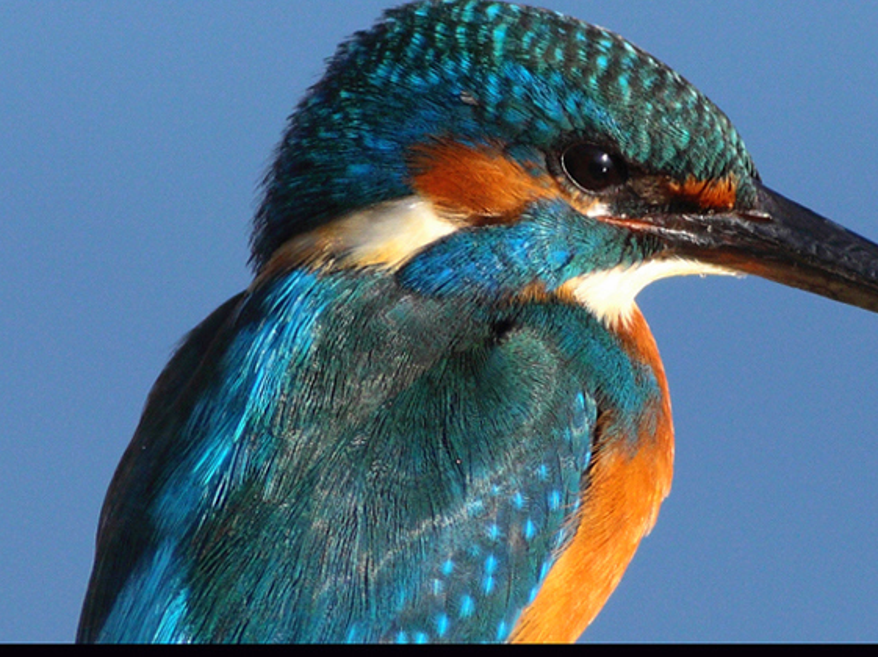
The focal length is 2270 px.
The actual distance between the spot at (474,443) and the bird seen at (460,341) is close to 1 cm.
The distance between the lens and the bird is 23 cm.
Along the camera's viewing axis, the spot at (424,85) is 22 cm out.
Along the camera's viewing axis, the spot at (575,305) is 23 cm out.
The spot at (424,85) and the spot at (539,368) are 3 cm apart.
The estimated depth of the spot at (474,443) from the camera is 22 cm.
